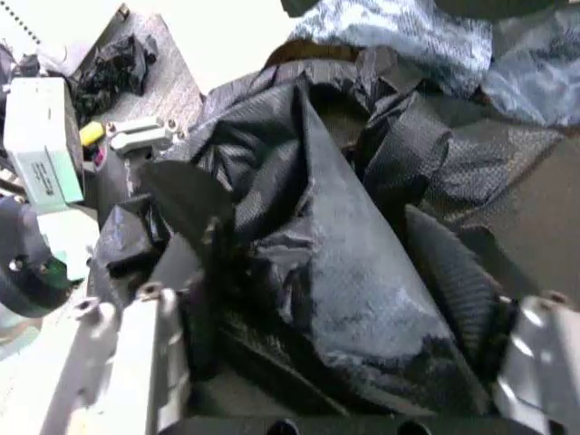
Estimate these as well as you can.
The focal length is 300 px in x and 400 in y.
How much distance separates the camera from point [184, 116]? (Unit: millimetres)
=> 953 millimeters.
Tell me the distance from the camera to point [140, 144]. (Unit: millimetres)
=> 214 millimeters.
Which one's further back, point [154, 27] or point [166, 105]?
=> Point [154, 27].
